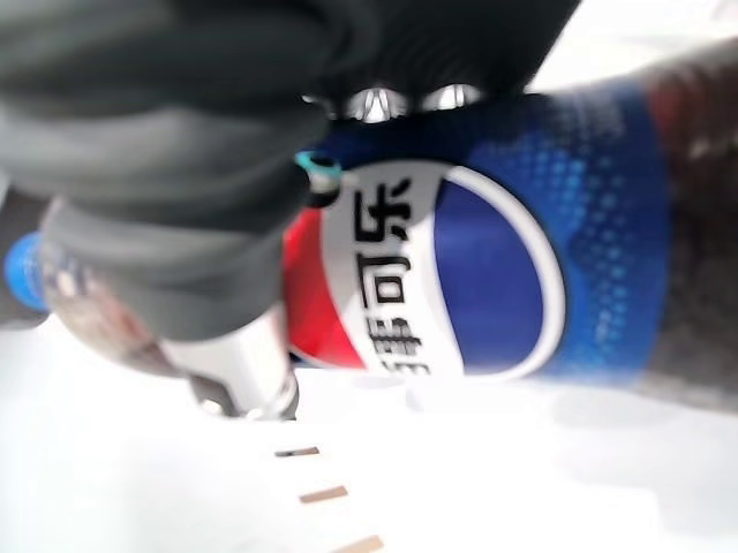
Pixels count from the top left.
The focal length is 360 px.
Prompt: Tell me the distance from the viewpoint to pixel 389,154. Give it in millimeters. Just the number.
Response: 72

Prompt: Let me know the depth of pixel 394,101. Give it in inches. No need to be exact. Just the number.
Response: 3

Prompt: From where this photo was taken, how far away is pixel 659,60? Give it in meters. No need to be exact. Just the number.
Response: 0.06

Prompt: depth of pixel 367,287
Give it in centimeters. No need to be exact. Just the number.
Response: 7

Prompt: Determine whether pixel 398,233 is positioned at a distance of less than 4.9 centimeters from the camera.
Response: No

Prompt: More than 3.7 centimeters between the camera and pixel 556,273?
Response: Yes

